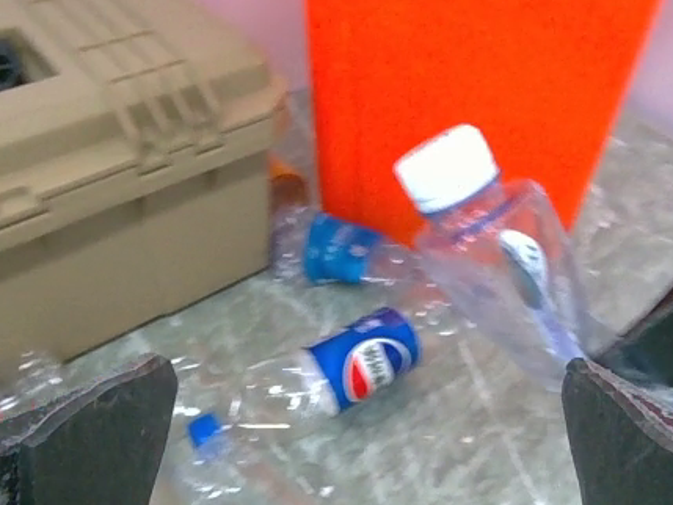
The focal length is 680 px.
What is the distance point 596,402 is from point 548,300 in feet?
0.400

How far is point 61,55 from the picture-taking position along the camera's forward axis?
45.7 centimetres

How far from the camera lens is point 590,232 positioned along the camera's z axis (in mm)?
659

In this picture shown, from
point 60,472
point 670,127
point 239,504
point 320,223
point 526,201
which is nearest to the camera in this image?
point 60,472

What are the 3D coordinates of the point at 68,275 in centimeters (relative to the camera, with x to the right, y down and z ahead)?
(-18.4, 1.7, 48.3)

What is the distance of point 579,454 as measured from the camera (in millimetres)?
131

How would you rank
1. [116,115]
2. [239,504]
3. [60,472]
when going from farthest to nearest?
[239,504], [116,115], [60,472]

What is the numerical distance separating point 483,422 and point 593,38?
11.27 inches

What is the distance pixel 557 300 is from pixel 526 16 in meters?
0.278

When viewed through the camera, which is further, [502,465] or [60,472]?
[502,465]

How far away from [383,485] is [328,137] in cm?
28.3

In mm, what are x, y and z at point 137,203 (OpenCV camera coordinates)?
(-134, -33, 477)

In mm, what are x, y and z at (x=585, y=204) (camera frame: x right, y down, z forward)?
(261, -50, 691)

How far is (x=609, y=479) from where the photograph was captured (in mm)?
113

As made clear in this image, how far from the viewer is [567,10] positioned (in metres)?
0.444

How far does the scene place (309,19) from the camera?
50.8cm

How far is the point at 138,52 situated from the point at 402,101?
19.0 centimetres

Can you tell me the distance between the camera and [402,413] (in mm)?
509

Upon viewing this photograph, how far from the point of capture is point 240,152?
1.582 feet

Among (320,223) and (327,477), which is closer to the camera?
(327,477)

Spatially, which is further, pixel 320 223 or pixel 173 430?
pixel 320 223

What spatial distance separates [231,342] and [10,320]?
0.532ft

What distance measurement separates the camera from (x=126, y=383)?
126 mm
